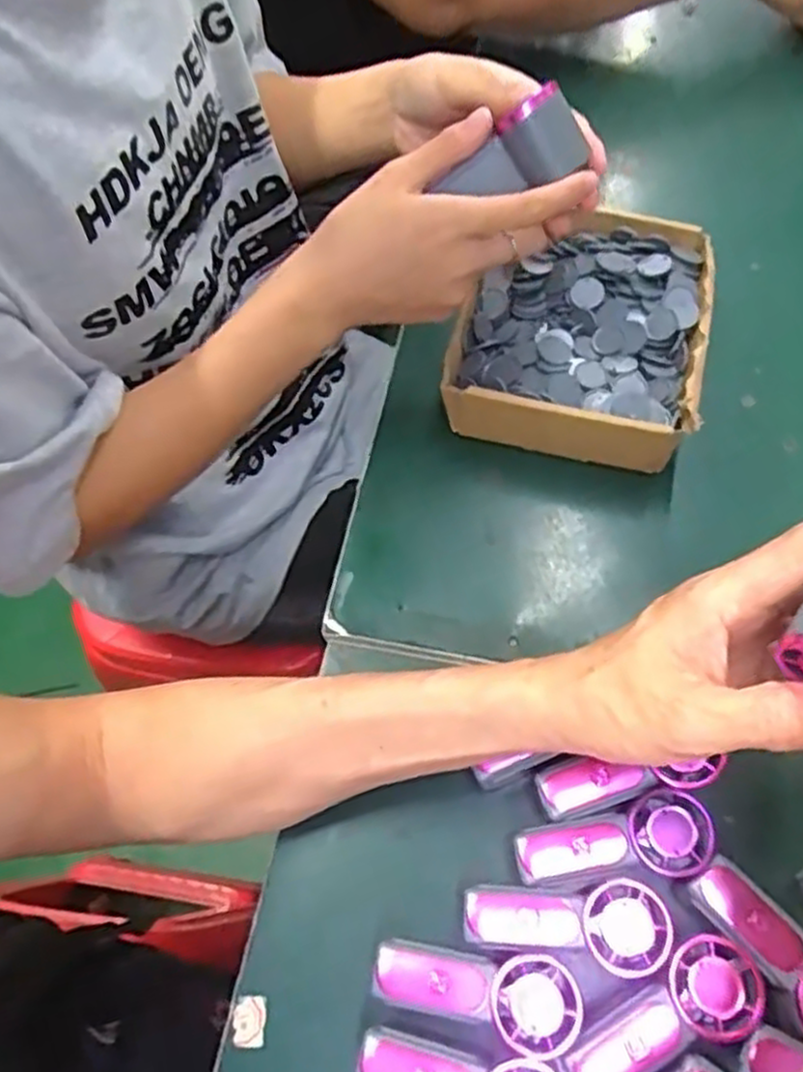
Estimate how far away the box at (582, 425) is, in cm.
51.2
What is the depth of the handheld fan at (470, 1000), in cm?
34.5
